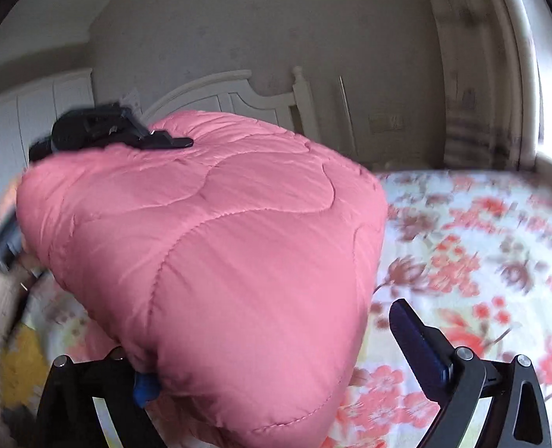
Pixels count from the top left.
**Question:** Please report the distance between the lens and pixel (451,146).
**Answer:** approximately 720 mm

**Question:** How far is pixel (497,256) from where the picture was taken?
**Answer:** approximately 183 mm

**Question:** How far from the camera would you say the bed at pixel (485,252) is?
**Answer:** approximately 196 mm

